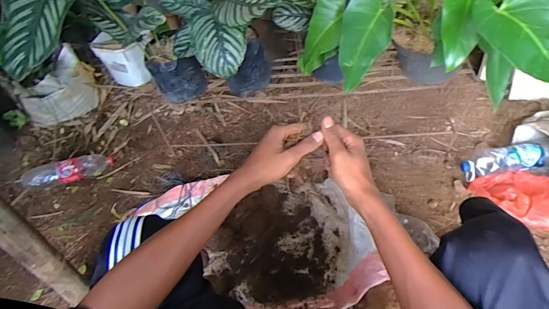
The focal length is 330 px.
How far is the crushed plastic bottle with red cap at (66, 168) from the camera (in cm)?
126.6
